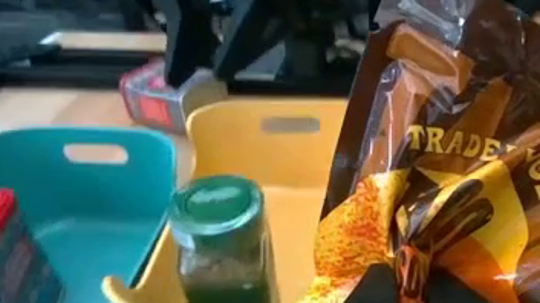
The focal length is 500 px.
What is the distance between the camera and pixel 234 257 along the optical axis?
23.4 centimetres

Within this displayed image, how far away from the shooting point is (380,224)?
9.6cm

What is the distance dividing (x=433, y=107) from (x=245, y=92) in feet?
1.58

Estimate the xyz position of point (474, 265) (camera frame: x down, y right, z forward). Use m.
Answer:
(0.023, 0.041, 0.094)

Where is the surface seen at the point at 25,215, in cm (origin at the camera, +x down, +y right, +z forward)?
(4.8, -17.8, 39.3)

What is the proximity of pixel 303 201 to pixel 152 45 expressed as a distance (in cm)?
41.6

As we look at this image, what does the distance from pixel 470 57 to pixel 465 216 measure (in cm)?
3.3

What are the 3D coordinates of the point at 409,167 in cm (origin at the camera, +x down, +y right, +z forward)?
(0.3, 2.8, 9.7)

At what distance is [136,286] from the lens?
10.94 inches

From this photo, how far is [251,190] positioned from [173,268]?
0.10 meters

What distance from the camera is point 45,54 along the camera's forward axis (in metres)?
0.68

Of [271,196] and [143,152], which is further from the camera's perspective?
[271,196]

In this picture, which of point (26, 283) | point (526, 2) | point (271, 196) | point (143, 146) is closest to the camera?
point (26, 283)

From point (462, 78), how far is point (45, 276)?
305 mm

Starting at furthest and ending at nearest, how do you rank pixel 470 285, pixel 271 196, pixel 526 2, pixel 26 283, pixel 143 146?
pixel 526 2
pixel 271 196
pixel 143 146
pixel 26 283
pixel 470 285

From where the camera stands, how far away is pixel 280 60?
0.59 meters

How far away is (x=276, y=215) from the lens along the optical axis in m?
0.39

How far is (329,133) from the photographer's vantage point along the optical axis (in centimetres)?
39.1

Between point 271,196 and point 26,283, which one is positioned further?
point 271,196

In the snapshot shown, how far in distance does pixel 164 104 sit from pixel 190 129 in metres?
0.14

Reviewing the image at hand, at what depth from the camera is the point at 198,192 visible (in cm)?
24.6

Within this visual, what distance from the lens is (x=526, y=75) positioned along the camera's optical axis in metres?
0.10
